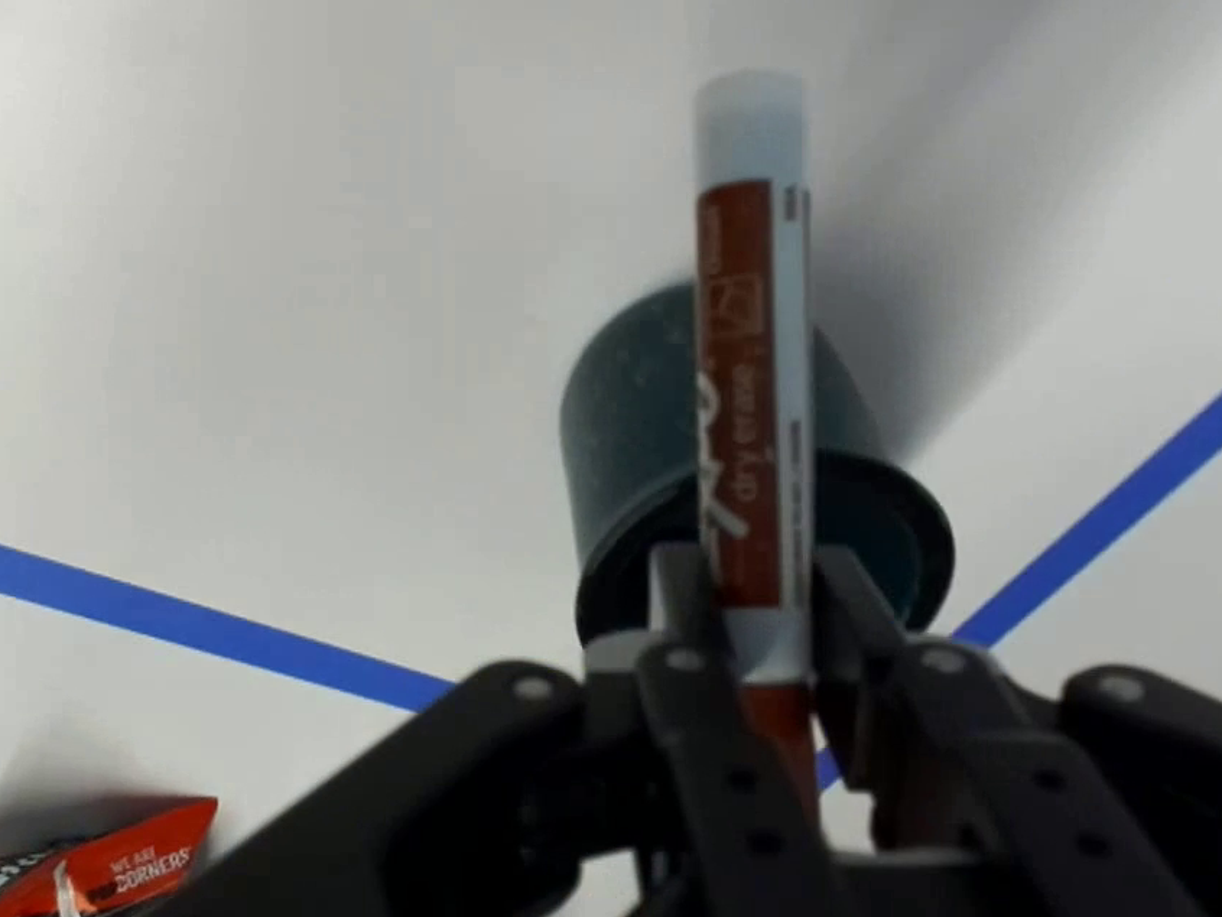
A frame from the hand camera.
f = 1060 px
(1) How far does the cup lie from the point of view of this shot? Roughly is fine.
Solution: 309 mm
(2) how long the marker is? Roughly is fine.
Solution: 94 mm
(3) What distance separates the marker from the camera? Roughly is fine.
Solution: 155 mm
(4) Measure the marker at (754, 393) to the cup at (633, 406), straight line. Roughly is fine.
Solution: 155 mm
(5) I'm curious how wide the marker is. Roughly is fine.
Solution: 17 mm
